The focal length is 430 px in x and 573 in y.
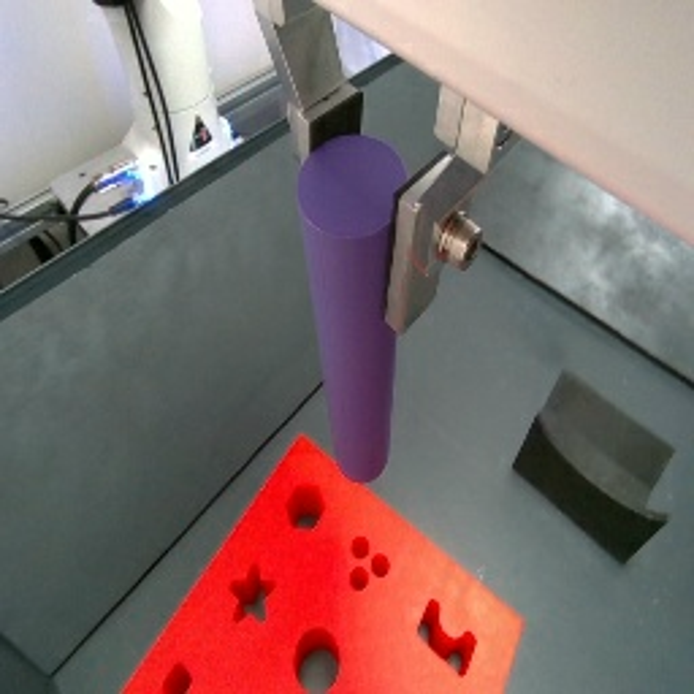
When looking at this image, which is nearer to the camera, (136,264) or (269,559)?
(269,559)

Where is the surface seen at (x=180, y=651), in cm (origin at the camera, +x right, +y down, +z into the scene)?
(-12.3, 17.5, 32.6)

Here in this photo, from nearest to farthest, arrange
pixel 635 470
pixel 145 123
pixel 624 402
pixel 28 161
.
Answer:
pixel 635 470
pixel 624 402
pixel 145 123
pixel 28 161

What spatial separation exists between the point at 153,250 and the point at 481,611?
0.382 m

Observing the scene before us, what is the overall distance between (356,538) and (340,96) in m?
0.299

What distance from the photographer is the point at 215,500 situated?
17.43 inches

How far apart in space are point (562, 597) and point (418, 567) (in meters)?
0.151

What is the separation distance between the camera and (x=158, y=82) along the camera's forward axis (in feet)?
1.754

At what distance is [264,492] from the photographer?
0.393m

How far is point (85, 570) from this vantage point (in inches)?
14.74

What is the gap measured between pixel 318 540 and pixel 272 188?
0.290m

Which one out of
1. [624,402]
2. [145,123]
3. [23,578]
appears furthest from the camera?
[145,123]

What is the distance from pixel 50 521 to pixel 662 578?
0.563m

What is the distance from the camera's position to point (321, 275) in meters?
0.135

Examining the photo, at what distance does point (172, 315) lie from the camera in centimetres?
41.8

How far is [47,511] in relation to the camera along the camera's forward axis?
360 millimetres

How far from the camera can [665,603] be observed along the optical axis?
0.392m

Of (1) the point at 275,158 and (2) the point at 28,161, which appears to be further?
(2) the point at 28,161

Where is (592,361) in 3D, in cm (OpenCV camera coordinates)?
(32.4, 1.1, 53.8)

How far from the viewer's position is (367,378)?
6.72 inches

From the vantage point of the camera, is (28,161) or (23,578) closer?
(23,578)

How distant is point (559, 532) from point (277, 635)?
11.37 inches

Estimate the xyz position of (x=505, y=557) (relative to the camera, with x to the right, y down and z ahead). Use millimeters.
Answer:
(164, 152, 414)
